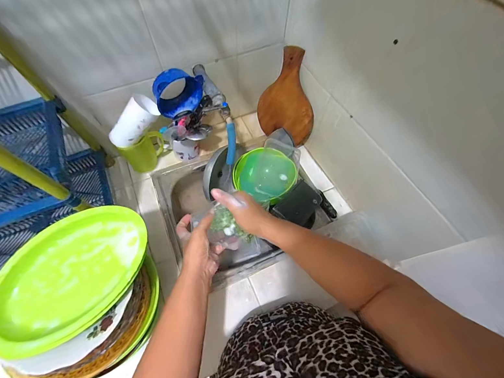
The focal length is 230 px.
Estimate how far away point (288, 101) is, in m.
0.642
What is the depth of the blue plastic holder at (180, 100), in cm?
56.0
